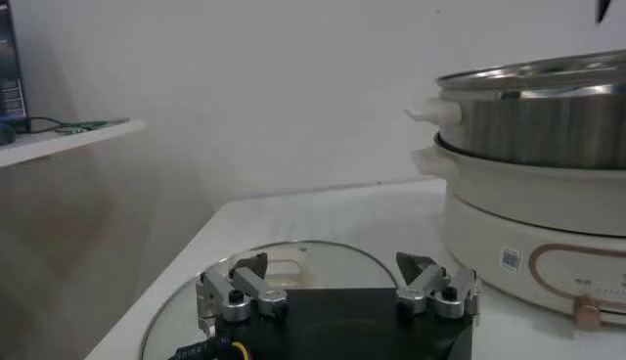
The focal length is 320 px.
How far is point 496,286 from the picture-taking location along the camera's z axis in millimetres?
331

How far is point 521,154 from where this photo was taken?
273 millimetres

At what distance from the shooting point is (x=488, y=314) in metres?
0.31

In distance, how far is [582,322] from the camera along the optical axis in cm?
27.2

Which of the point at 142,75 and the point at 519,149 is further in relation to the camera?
the point at 142,75

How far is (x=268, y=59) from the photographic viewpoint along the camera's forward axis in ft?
2.14

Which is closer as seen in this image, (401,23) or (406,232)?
(406,232)

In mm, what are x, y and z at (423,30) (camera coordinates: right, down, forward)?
(203, -289, 607)

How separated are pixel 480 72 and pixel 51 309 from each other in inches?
48.40

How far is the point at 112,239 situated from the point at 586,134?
95.7 centimetres

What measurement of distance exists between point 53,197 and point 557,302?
1.03m

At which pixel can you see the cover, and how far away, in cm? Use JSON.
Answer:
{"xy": [280, 262], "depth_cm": 36.9}

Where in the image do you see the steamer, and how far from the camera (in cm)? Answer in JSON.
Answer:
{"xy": [538, 117], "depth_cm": 25.5}

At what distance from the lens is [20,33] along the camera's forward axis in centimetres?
69.5

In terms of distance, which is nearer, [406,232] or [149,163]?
[406,232]

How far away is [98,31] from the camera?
0.67 m

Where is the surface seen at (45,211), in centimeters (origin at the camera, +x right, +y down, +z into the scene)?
(-70.2, 7.5, 82.4)

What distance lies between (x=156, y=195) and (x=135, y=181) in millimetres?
60

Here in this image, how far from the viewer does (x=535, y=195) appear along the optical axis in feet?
0.91
